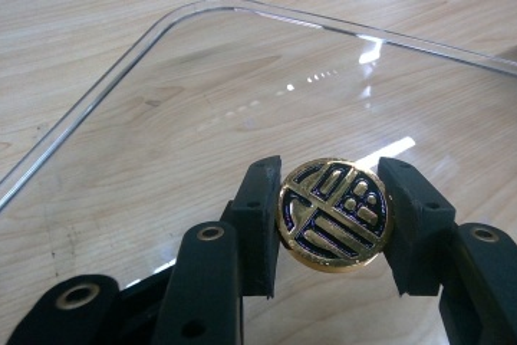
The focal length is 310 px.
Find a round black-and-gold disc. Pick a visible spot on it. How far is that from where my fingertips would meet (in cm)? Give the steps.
Where the fingertips would meet: pixel (326, 193), depth ≈ 11.4 cm
Round black-and-gold disc: pixel (335, 219), depth ≈ 9.4 cm
Ahead = object depth - fingertip depth = 9.4 - 11.4 = -2.0 cm
Right of the fingertips ≈ 0.1 cm
Down from the fingertips ≈ 0.6 cm
Distance = √(ahead² + right² + down²) = √((-2.0)² + 0.1² + 0.6²) = 2.1 cm
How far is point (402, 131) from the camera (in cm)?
19.0
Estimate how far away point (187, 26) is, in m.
0.245
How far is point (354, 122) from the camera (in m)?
0.193
